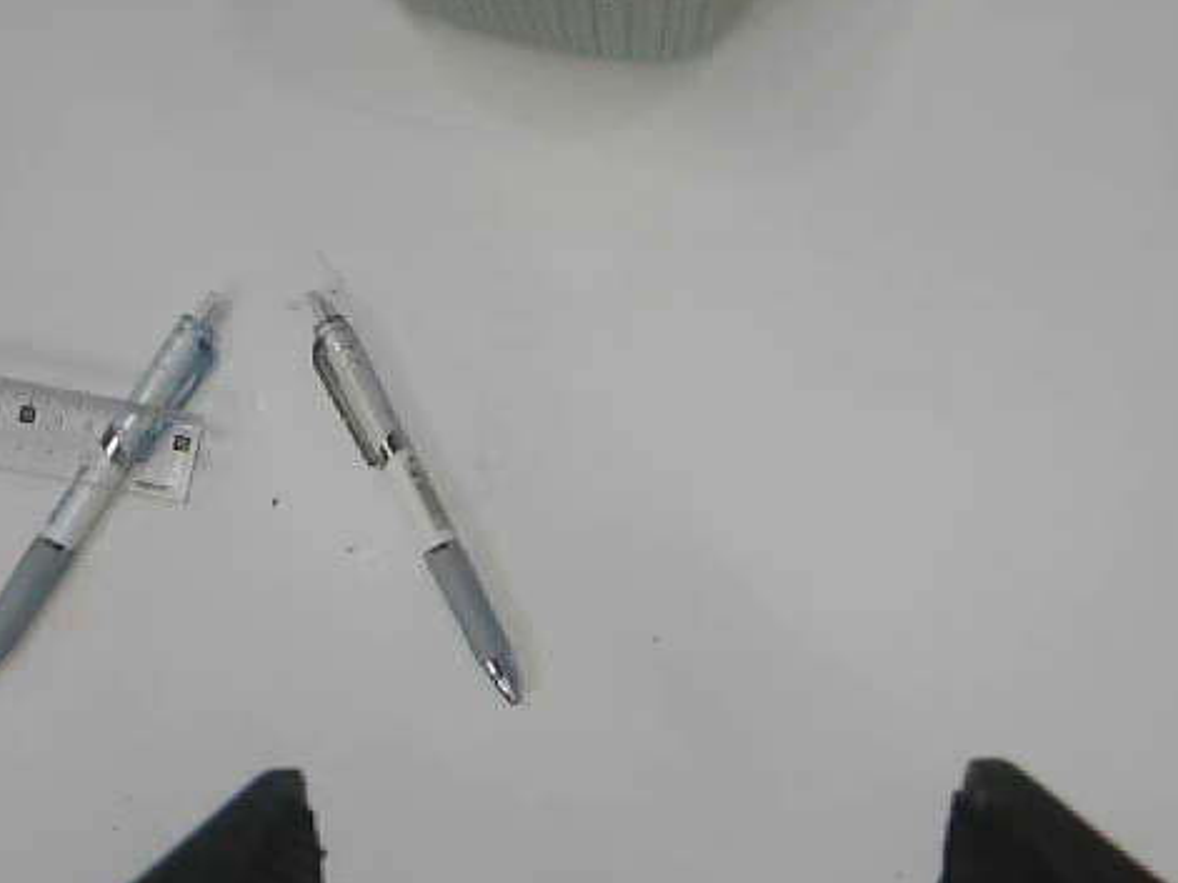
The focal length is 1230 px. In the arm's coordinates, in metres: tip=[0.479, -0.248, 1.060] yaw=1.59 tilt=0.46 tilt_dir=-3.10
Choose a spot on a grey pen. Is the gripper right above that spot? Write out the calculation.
Grey pen: at (341, 363)
Where the gripper would land: (620, 651)
Gap right in the picture ≈ -0.090 m
Gap up in the picture ≈ 0.094 m
Picture right, in the arm's axes = (cos(yaw), sin(yaw)) = (cos(1.59), sin(1.59)) = (-0.019, 1.000)
Picture up, in the arm's axes = (-sin(yaw), cos(yaw)) = (-1.000, -0.019)
Move = gap right × picture right + gap up × picture up = -0.090 × (-0.019, 1.000) + 0.094 × (-1.000, -0.019) = (-0.092, -0.092) m
Goal = tip + move = (0.479, -0.248) + (-0.092, -0.092) = (0.387, -0.340) m
Length of the move = √((-0.092)² + (-0.092)²) = 0.130 m
Lined up (within 0.02 m)? 0.130 ≥ 0.02, so no
